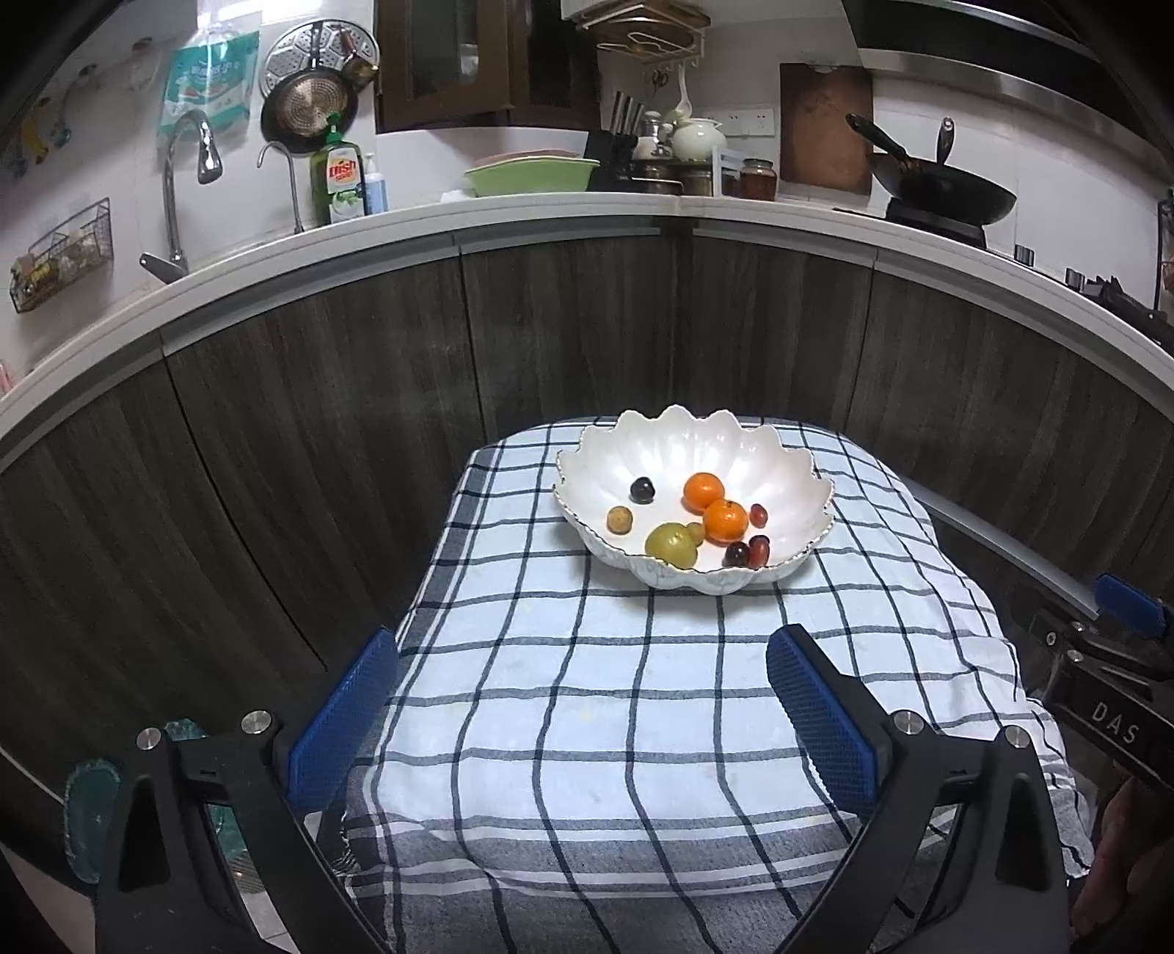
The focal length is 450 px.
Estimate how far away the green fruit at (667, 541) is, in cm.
40.5
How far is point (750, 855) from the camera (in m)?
0.20
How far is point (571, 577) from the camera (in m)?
0.42
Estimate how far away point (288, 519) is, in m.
0.52
